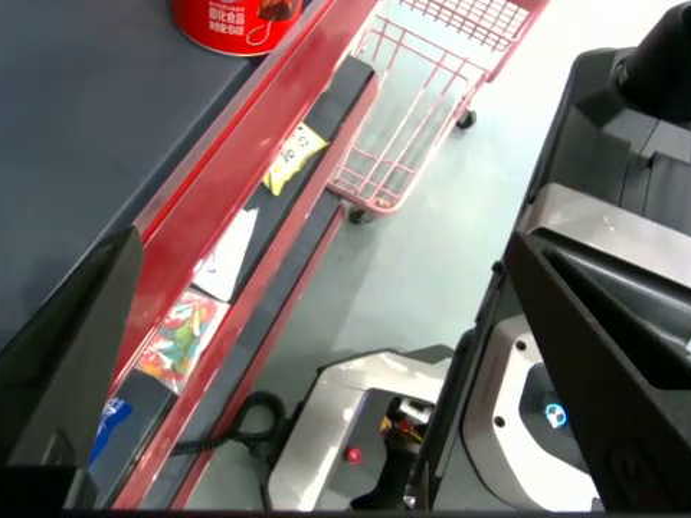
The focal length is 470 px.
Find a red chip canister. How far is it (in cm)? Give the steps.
Pixel: (239, 28)
Edge pixels: (179, 28), (290, 28)
Apparent size = 290 − 179 = 111 px
Actual size ≈ 5.5 cm
Depth = focal length × actual size / apparent size = 470 × 5.5 / 111 = 23.3 cm
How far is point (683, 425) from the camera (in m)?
0.073
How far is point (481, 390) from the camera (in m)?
0.330
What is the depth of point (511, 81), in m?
1.627
